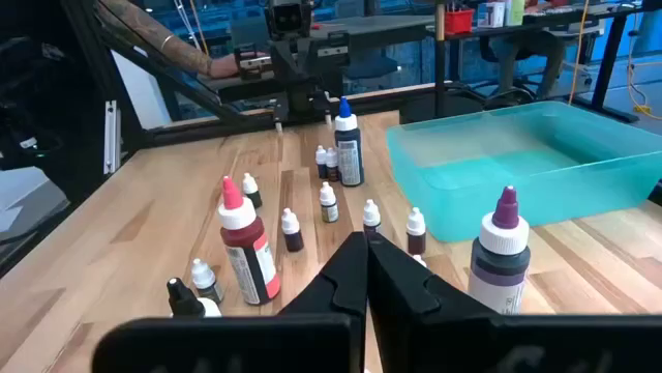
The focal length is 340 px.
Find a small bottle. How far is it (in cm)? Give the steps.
Location: (288, 219)
Edges: (287, 208), (296, 250)
Size in the image = sqrt((296 - 287)**2 + (250 - 208)**2) = 43 px
Physical size ~ 4.8 cm
Distance from the camera = focal length * physical size / size in the image = 340 * 4.8 / 43 = 38.0 cm
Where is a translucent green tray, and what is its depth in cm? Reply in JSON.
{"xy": [573, 144], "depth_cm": 44.9}
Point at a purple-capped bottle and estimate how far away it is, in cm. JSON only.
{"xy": [500, 249], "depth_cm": 20.3}
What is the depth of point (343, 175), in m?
0.46
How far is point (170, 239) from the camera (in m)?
0.41
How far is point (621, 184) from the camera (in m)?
0.33
